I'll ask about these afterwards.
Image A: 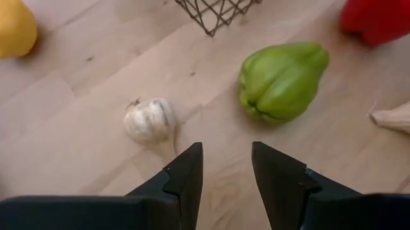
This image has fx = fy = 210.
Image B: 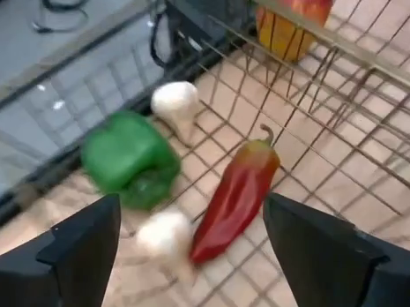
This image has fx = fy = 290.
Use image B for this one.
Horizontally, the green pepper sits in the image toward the left.
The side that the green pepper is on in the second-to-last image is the right.
